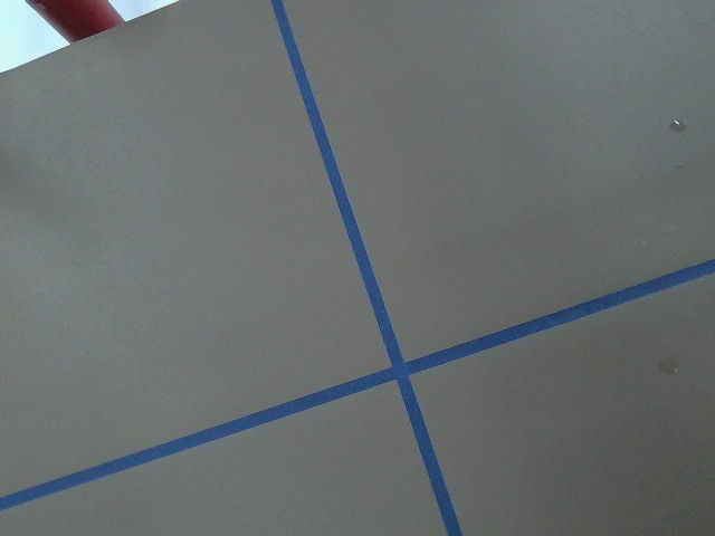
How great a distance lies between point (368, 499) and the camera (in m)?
0.387

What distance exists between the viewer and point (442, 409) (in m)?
0.393

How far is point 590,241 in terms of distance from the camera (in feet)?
1.319

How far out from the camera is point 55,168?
480 mm

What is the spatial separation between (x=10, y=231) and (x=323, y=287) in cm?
29.8

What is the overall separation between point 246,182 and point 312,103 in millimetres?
91

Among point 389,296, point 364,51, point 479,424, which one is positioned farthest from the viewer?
point 364,51

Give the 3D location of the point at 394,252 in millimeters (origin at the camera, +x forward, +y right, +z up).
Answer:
(421, 30, 15)

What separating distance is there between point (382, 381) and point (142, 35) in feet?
1.300

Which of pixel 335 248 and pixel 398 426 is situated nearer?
pixel 398 426

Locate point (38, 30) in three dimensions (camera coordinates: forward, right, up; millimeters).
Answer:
(591, -366, 276)

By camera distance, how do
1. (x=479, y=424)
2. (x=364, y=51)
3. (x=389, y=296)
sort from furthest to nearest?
(x=364, y=51) → (x=389, y=296) → (x=479, y=424)

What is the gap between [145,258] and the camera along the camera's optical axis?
45.0cm

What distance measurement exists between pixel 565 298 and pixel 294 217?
0.743 feet

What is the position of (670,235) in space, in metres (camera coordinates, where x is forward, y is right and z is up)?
(0.395, 0.238, 0.027)

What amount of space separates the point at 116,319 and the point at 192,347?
7.4 centimetres

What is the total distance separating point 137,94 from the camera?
0.484 metres

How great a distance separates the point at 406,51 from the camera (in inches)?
17.95

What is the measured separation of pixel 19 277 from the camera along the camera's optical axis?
463mm

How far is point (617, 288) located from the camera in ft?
1.288

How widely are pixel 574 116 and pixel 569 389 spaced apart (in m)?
0.218

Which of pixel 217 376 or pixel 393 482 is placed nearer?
pixel 393 482

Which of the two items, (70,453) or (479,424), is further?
(70,453)
